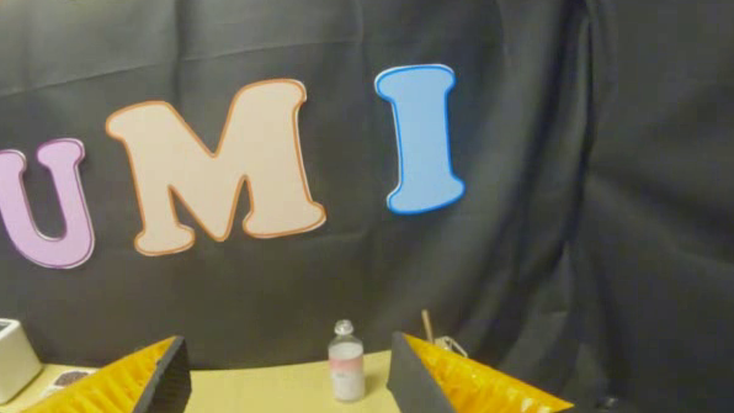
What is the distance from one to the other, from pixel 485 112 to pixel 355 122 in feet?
0.911

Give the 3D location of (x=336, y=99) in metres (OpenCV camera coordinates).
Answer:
(-0.050, -0.221, 0.696)

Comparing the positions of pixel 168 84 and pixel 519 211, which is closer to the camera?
pixel 168 84

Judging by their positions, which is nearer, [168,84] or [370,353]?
[168,84]

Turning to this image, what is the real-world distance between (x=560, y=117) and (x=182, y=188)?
0.825 metres

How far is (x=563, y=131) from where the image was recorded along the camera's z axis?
0.820 m

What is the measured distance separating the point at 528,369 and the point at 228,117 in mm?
965

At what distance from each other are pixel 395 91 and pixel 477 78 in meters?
0.182

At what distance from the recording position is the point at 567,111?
810 mm

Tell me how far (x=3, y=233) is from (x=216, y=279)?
1.719 ft

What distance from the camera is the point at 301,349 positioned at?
794 millimetres

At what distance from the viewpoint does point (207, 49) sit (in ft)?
2.057

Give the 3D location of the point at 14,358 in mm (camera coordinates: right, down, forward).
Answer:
(-751, 417, 553)

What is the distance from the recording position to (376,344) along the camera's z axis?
0.829 meters

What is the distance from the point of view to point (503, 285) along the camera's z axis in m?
0.869

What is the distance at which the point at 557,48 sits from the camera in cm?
74.9

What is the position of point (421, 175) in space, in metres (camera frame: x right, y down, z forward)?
(0.109, -0.066, 0.766)

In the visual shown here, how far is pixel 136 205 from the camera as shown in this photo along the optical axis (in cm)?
65.6

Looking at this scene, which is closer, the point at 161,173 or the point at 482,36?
the point at 161,173

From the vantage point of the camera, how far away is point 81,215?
633 millimetres

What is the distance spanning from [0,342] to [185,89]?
2.462 ft
